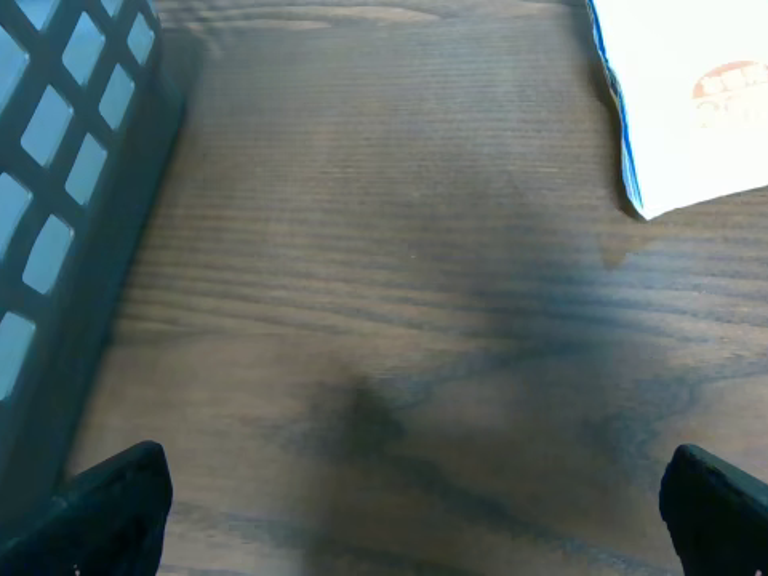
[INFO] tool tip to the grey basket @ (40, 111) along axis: 99mm
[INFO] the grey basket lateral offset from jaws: 116mm to the left
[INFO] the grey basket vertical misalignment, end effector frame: 51mm up
